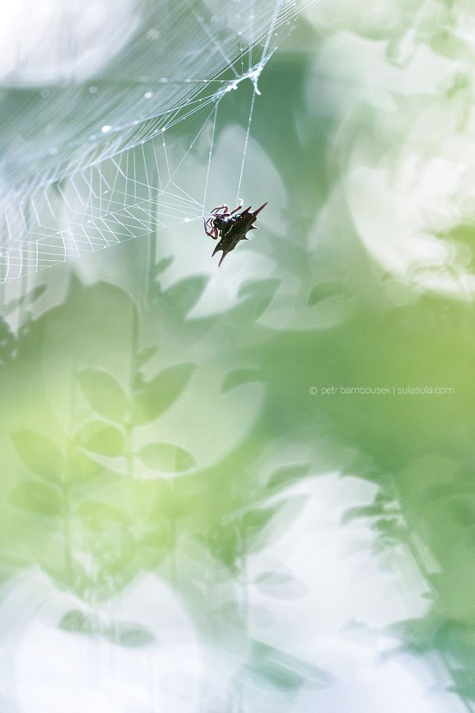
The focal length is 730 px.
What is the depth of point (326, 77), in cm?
32.7
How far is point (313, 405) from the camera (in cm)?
32.1
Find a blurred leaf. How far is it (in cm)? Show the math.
Pixel: (285, 669)
Opposite edges: (251, 657), (333, 683)
Size in the image = √((333 - 251)² + (683 - 657)²) = 86 px
Actual size ≈ 3.5 cm
Distance = focal length × actual size / size in the image = 730 × 3.5 / 86 = 29.7 cm
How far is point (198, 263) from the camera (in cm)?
32.4
